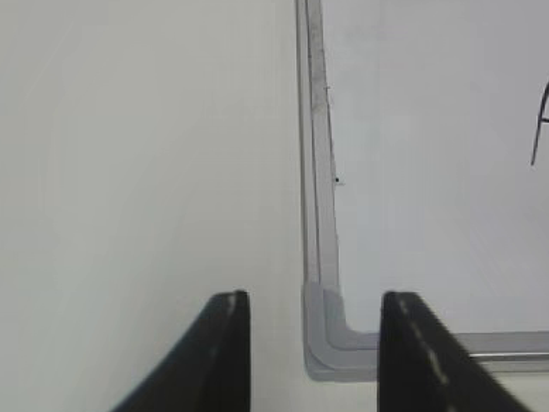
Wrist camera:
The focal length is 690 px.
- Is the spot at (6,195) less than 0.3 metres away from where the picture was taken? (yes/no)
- No.
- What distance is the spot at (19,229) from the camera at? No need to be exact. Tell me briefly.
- I'd say 0.41 metres.
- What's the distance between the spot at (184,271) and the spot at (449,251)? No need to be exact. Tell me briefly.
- The distance is about 0.15 metres.
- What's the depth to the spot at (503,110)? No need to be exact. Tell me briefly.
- Depth: 0.44 metres.
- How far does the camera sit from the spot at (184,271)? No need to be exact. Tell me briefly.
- Estimated at 0.38 metres.
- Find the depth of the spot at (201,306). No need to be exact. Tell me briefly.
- The camera is 0.37 metres from the spot at (201,306).
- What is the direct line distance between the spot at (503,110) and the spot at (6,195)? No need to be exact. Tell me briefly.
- They're about 0.31 metres apart.
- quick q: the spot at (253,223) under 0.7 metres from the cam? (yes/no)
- Yes.
